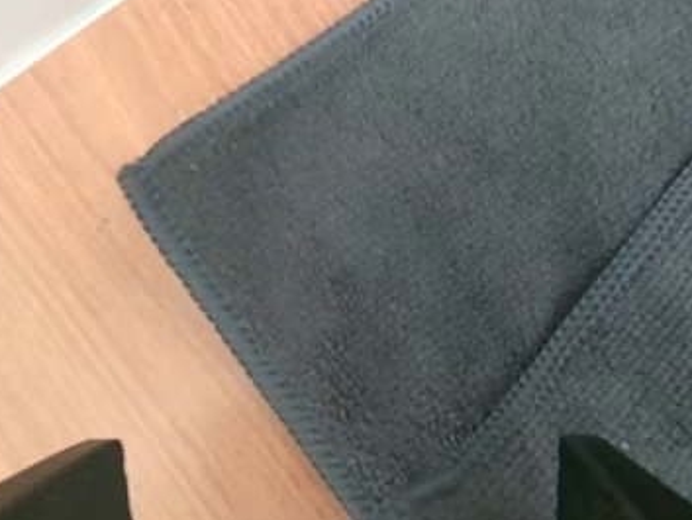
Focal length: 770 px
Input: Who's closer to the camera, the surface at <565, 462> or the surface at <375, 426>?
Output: The surface at <565, 462> is closer to the camera.
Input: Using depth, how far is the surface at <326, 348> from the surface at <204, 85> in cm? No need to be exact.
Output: Around 6 cm, point to point.
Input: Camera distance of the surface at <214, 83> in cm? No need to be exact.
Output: Roughly 17 cm from the viewpoint.
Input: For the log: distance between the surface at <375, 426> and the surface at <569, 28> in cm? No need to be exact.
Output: 9 cm or so.
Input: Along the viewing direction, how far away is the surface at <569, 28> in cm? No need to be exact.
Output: About 16 cm from the camera.
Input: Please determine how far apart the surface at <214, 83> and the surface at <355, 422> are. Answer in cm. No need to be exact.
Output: I'd say 8 cm.
